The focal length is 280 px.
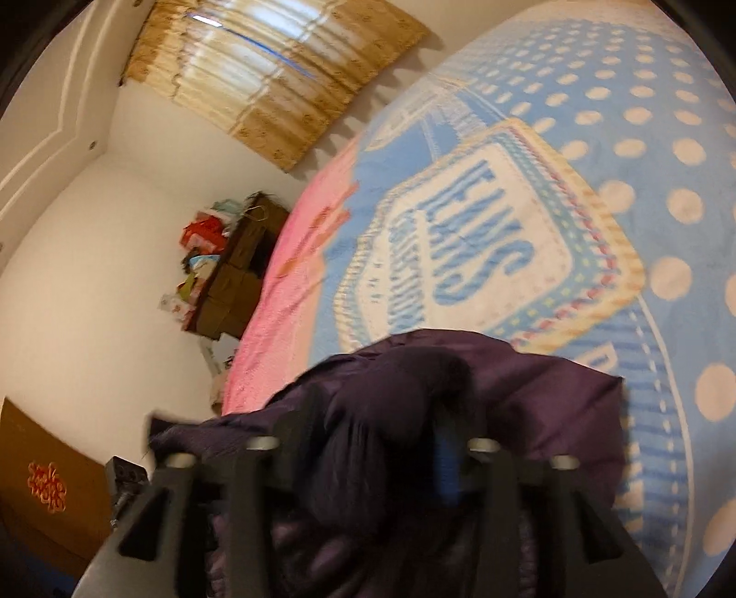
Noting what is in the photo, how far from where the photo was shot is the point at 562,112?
212mm

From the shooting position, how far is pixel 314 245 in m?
0.64

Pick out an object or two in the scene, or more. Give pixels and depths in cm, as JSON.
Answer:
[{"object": "bed", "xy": [598, 183], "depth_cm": 16.0}]

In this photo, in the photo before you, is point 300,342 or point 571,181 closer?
point 571,181

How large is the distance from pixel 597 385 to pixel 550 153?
0.24m

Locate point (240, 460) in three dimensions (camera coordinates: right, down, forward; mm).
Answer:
(-35, 38, 64)

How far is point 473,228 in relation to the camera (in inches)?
10.28

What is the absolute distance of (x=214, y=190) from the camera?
6.841ft

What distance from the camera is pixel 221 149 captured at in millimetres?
1763

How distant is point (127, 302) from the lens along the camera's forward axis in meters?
1.53

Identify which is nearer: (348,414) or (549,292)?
(348,414)

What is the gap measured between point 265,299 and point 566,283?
665 millimetres

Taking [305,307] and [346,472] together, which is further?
[305,307]

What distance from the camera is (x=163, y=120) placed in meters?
1.45

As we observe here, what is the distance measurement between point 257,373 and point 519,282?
499mm

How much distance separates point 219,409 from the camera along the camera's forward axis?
1.68 metres

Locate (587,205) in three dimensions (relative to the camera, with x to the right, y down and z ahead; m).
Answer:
(0.171, -0.089, 0.165)

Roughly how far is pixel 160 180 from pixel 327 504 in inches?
119.33
